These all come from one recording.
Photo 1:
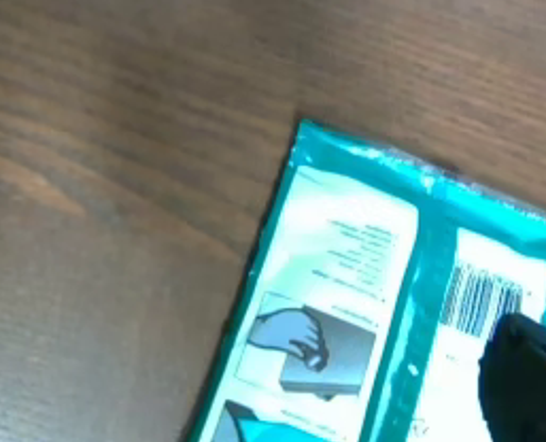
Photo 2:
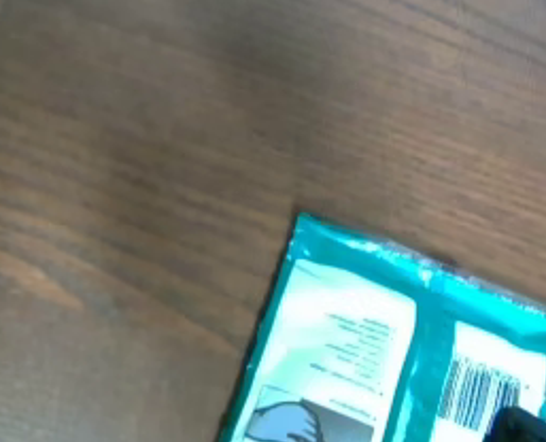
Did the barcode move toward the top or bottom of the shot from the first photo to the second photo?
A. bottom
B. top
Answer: A
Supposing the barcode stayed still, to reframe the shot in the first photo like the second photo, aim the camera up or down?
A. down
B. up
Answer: B
